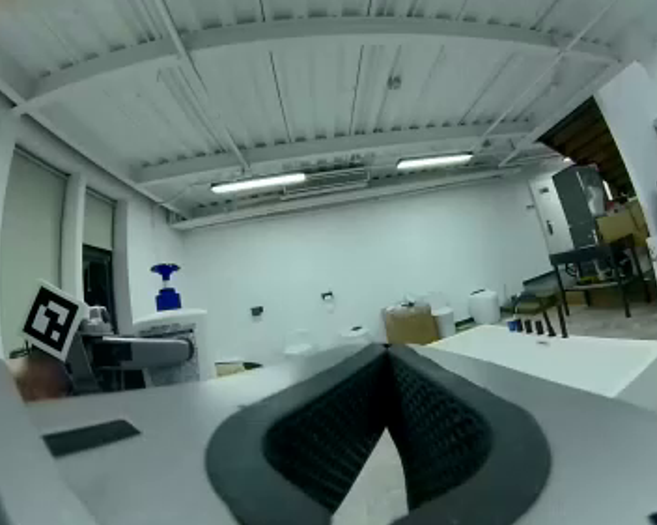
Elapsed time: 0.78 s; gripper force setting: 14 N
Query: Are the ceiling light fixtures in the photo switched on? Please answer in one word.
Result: Yes
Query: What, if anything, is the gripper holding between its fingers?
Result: Nothing
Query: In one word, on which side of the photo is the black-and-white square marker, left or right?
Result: Left
Query: camera to the spot at x=564, y=361 distance pls
(in centimeters) No need to be exact. Spell it out.
Result: One hundred two centimetres
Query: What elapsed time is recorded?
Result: The recorded elapsed time is 0.78 s.
